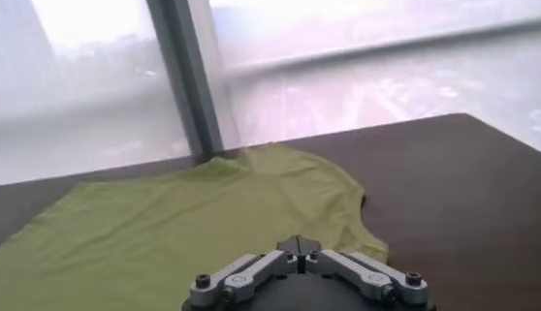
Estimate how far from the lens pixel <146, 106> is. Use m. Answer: 0.928m.
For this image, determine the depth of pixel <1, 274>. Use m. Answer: 0.456m.
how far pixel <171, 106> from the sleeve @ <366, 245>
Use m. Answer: 0.731m.
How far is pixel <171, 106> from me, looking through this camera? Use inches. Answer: 36.6in.
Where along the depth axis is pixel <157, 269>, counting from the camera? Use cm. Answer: 39.8cm.
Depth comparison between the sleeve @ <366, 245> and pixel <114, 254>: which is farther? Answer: Pixel <114, 254>.
